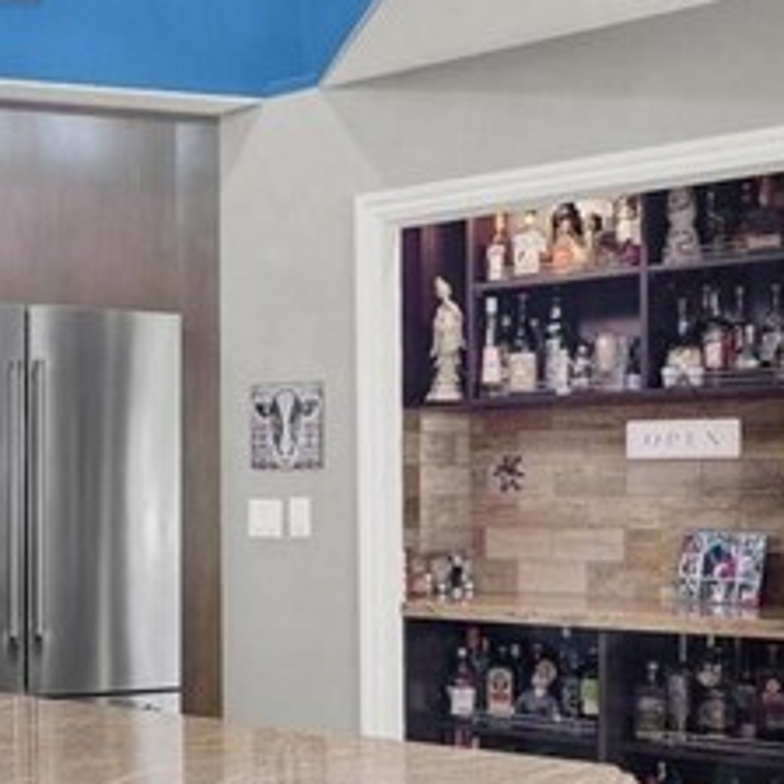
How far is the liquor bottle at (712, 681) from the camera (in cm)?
363.1
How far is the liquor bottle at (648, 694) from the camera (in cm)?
366.6
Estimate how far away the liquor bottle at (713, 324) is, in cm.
368.4
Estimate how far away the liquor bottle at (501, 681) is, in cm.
393.8
